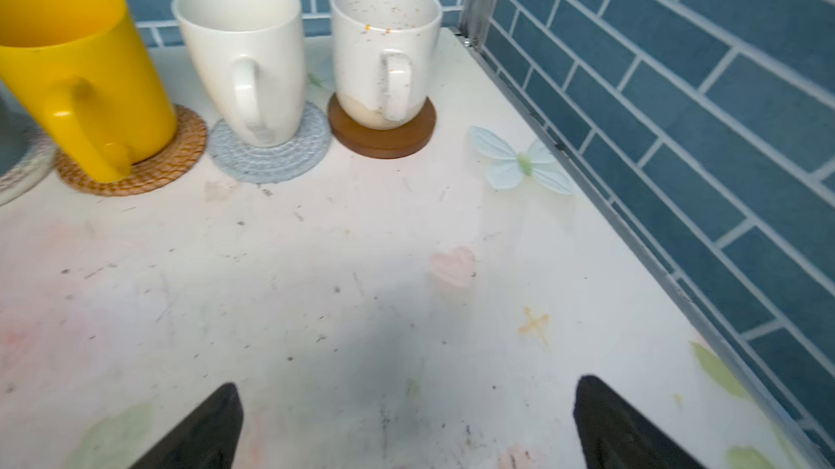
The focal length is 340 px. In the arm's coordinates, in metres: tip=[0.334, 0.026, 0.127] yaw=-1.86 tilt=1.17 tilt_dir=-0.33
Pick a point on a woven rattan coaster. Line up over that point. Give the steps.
Woven rattan coaster: at (159, 169)
Spot straight below the gripper: (381, 451)
Gap right in the picture ~ -0.184 m
Gap up in the picture ~ 0.175 m
Picture right, in the arm's axes = (cos(yaw), sin(yaw)) = (cos(-1.86), sin(-1.86)) = (-0.285, -0.958)
Picture up, in the arm's axes = (-sin(yaw), cos(yaw)) = (0.958, -0.285)
Move = gap right * picture right + gap up * picture up = -0.184 * (-0.285, -0.958) + 0.175 * (0.958, -0.285) = (0.220, 0.126) m
Goal = tip + move = (0.334, 0.026) + (0.220, 0.126) = (0.554, 0.152) m
Length of the move = sqrt(0.220**2 + 0.126**2) = 0.254 m
Lined up to begin with (within 0.02 m)? 0.254 >= 0.02, so no
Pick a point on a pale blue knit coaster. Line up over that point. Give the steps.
Pale blue knit coaster: at (275, 159)
Spot straight below the gripper: (381, 451)
Gap right in the picture ~ -0.098 m
Gap up in the picture ~ 0.194 m
Picture right, in the arm's axes = (cos(yaw), sin(yaw)) = (cos(-1.86), sin(-1.86)) = (-0.285, -0.958)
Picture up, in the arm's axes = (-sin(yaw), cos(yaw)) = (0.958, -0.285)
Move = gap right * picture right + gap up * picture up = -0.098 * (-0.285, -0.958) + 0.194 * (0.958, -0.285) = (0.214, 0.039) m
Goal = tip + move = (0.334, 0.026) + (0.214, 0.039) = (0.548, 0.065) m
Length of the move = sqrt(0.214**2 + 0.039**2) = 0.218 m
Lined up to begin with (within 0.02 m)? 0.218 >= 0.02, so no
